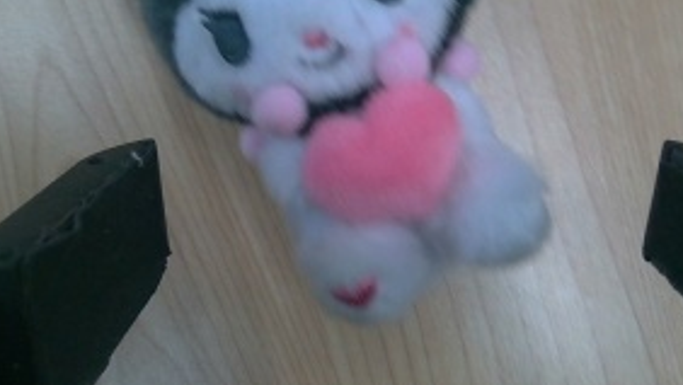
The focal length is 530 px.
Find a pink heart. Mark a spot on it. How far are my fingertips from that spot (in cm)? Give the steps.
Where the fingertips would meet: pixel (399, 161), depth ≈ 11.2 cm
Pink heart: pixel (381, 156), depth ≈ 9.3 cm
Forward = object depth - fingertip depth = 9.3 - 11.2 = -1.9 cm
Right of the fingertips ≈ -0.5 cm
Down from the fingertips ≈ -0.2 cm
Straight-line distance = √(forward² + right² + down²) = √((-1.9)² + (-0.5)² + (-0.2)²) = 2.0 cm
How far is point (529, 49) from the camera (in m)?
0.147
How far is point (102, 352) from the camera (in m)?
0.071
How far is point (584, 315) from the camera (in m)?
0.147
